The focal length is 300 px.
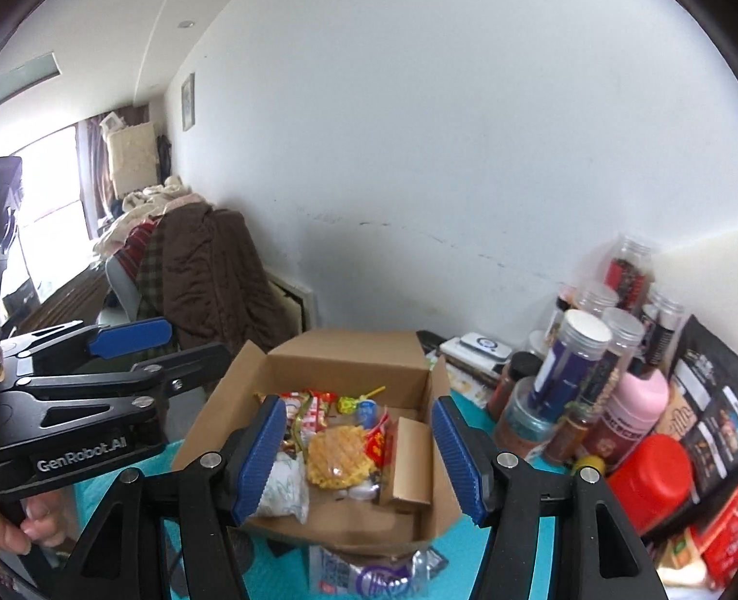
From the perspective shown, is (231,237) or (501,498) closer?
(501,498)

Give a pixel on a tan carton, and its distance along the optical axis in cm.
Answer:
(409, 463), 27.0 cm

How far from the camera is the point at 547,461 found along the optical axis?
0.327 meters

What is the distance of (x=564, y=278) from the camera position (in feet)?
1.319

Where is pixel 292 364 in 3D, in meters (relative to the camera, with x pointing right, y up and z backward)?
(-0.109, -0.091, -0.407)

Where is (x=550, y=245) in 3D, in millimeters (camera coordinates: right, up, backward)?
(286, 91, -402)

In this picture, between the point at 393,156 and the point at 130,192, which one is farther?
the point at 130,192

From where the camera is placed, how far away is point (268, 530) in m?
0.197

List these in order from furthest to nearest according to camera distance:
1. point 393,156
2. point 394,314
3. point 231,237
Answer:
1. point 231,237
2. point 394,314
3. point 393,156

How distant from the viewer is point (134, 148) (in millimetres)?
1806

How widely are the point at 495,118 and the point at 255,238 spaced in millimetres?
1015

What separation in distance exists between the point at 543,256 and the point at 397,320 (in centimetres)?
38.7

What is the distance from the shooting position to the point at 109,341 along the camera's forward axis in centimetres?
12.1

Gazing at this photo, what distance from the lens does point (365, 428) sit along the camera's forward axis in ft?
1.134

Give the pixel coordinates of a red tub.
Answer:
(656, 480)

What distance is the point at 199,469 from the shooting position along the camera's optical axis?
65 millimetres

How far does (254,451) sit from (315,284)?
0.869m

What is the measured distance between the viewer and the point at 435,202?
1.755ft

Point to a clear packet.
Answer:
(366, 574)

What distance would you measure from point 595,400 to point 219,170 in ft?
5.218
